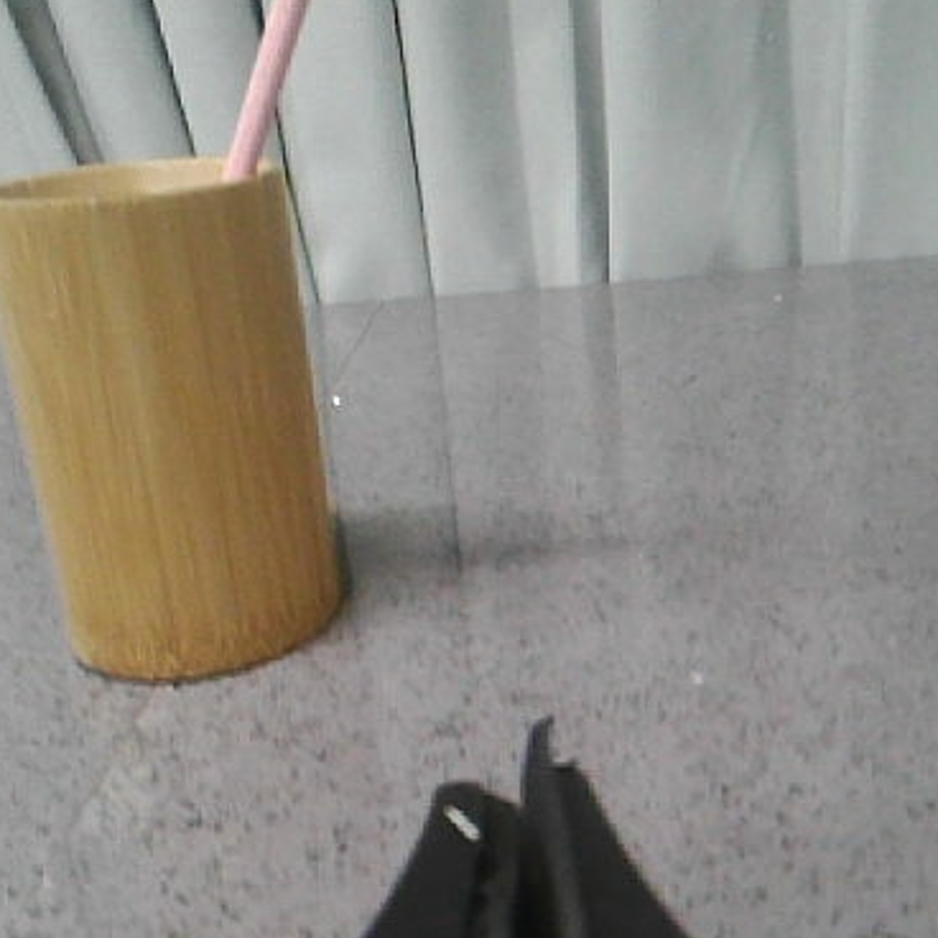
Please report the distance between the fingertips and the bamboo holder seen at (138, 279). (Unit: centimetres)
Approximately 23 centimetres.
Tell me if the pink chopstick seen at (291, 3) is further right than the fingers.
No.
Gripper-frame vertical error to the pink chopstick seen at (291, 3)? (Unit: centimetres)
Up: 8 centimetres.
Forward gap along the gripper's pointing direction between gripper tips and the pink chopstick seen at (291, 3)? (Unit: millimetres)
Approximately 232 millimetres.
